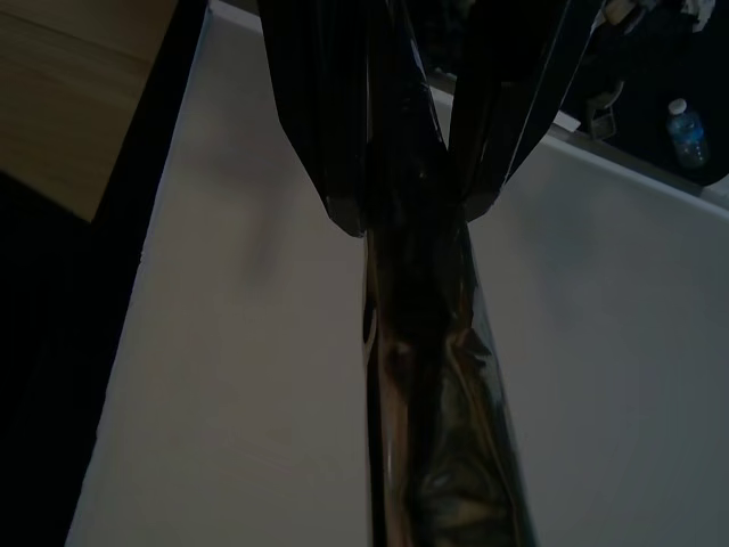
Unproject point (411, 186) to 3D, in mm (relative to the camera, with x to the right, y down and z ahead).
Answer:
(9, -17, 82)

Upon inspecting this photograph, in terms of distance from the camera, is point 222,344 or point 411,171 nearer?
point 411,171

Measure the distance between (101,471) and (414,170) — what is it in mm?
257

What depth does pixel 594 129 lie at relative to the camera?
81.1cm

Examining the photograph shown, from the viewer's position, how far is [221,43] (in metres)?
0.541

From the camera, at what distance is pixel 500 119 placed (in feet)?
0.239

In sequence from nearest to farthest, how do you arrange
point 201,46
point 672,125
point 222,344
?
point 222,344
point 201,46
point 672,125

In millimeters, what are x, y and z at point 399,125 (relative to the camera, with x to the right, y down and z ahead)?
(7, -31, 91)

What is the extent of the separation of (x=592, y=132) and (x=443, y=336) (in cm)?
88.9

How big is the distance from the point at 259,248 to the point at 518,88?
0.320 meters

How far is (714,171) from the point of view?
0.952 metres

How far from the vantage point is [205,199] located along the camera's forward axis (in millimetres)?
380

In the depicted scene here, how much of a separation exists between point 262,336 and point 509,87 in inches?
11.14

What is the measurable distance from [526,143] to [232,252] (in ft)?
1.012

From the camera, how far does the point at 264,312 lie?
33.7cm

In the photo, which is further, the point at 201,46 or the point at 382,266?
the point at 201,46

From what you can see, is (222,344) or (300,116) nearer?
(300,116)

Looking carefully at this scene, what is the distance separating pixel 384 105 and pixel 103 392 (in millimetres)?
260

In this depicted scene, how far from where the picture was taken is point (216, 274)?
0.342 meters

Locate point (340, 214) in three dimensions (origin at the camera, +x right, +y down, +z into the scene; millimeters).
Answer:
(-5, -13, 89)

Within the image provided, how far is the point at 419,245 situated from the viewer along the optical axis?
0.076 metres

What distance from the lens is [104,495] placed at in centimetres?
24.0

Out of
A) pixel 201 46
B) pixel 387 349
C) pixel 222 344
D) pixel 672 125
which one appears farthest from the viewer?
pixel 672 125
